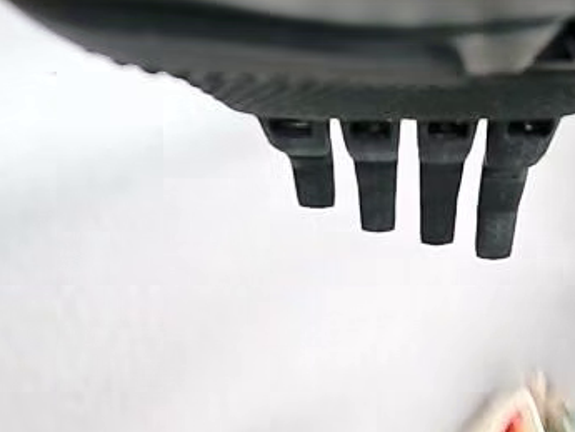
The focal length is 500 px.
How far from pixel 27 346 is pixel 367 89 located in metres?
0.566

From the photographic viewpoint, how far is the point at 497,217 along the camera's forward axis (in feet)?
0.418

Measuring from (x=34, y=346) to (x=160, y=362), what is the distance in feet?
0.423

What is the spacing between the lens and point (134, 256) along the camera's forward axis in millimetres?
620

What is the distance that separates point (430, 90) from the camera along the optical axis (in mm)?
79

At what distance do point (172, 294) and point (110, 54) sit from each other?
1.953 feet

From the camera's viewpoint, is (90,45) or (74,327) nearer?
(90,45)

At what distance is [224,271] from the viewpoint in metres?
0.685

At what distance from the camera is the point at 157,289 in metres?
0.634

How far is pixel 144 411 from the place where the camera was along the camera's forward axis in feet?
2.032

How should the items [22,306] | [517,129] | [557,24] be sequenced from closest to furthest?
[557,24] < [517,129] < [22,306]

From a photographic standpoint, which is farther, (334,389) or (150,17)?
(334,389)

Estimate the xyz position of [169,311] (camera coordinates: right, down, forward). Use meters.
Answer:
(-0.136, 0.114, 0.640)

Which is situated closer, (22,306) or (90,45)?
(90,45)

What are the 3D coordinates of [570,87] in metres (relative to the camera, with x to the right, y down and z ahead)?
(0.039, -0.018, 0.067)

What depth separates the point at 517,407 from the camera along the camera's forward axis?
1.043m

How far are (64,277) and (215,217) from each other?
0.591ft

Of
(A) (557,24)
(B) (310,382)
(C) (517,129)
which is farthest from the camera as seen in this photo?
(B) (310,382)

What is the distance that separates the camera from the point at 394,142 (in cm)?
12.2

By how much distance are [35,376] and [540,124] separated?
0.581m

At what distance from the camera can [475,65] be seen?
61mm

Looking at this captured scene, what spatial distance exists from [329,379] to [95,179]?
0.432 metres

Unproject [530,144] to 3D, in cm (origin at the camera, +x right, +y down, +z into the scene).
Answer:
(5.1, -1.6, 10.1)
